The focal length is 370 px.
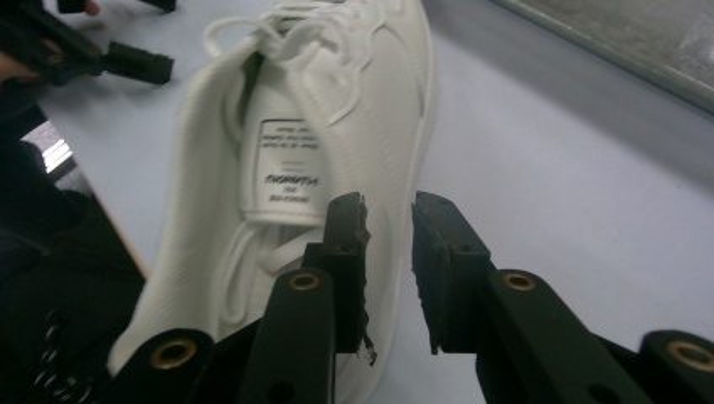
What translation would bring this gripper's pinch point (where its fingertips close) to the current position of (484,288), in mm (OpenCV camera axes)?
(17, 11, -40)

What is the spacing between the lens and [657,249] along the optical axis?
0.581ft

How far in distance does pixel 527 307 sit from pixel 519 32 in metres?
0.234

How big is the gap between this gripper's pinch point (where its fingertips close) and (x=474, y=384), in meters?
0.107

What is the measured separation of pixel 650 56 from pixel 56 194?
0.598m

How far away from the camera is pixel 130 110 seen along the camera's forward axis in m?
0.269

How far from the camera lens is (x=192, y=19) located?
29.9cm

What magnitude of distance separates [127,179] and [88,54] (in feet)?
0.262

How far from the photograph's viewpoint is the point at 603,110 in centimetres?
20.9

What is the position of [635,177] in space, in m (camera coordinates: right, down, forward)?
(0.148, -0.013, 0.192)

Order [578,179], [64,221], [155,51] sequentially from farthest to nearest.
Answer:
[64,221] → [155,51] → [578,179]

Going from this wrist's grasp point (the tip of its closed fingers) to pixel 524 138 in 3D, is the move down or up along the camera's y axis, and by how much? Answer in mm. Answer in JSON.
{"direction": "up", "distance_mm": 43}

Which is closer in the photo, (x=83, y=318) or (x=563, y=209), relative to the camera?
(x=563, y=209)

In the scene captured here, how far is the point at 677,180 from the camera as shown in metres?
0.188

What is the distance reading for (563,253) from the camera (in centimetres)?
18.3

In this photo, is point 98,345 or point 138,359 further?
point 98,345

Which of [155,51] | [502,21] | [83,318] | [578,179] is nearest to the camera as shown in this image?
[578,179]

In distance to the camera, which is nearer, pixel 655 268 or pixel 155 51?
pixel 655 268

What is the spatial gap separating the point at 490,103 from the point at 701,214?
0.390 ft

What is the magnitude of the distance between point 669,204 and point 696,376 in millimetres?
175

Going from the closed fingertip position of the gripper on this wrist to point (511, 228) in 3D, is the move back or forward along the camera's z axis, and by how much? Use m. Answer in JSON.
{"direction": "forward", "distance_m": 0.080}

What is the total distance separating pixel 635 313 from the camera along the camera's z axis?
168mm

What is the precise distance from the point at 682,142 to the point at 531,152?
7.7cm

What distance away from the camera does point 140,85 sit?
0.278 metres

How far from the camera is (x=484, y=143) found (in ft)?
0.701

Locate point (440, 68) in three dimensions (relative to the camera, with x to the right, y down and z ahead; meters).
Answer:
(0.055, -0.088, 0.240)

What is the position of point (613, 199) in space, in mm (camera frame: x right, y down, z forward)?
(134, -1, 189)
